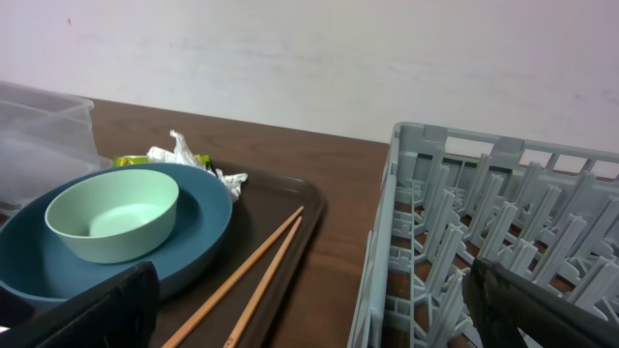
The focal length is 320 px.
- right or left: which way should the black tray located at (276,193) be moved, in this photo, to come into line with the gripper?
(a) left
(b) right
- b
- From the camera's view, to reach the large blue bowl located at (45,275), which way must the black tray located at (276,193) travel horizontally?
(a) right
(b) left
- b
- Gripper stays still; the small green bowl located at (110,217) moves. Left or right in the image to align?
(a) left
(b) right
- b
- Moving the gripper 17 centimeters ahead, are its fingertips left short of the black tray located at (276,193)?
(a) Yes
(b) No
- a
